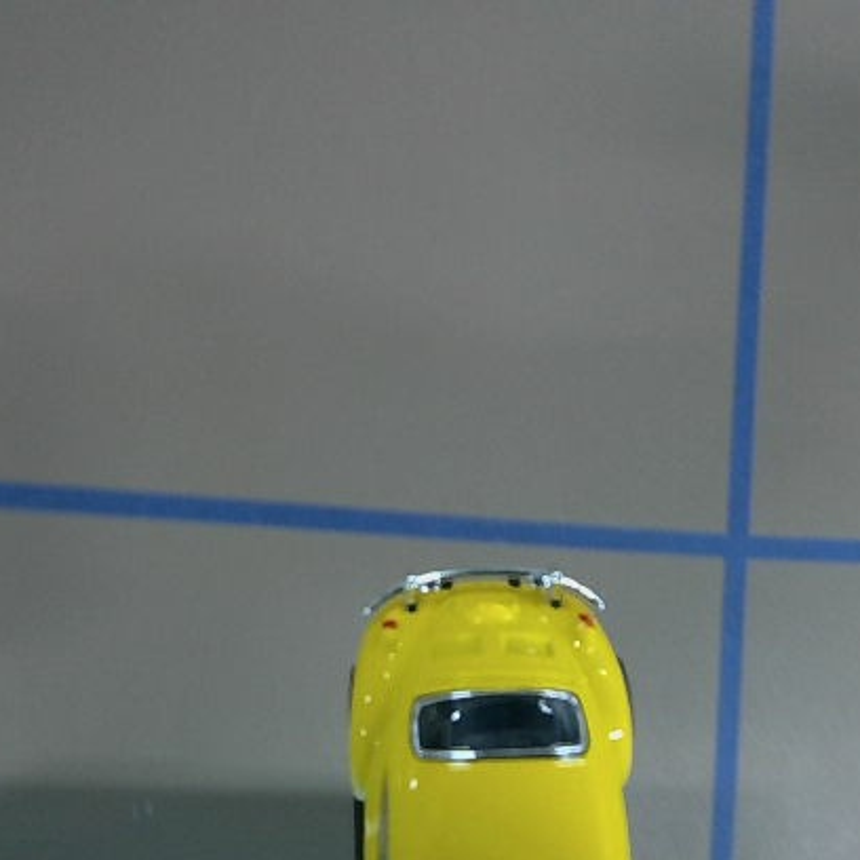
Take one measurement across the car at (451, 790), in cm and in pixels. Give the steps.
Physical span ≈ 4.4 cm
Endpoints: (353, 790), (622, 790)
Apparent span = 622 - 353 = 269 px
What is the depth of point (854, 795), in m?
0.412
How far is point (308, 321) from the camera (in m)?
0.375
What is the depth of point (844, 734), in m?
0.412
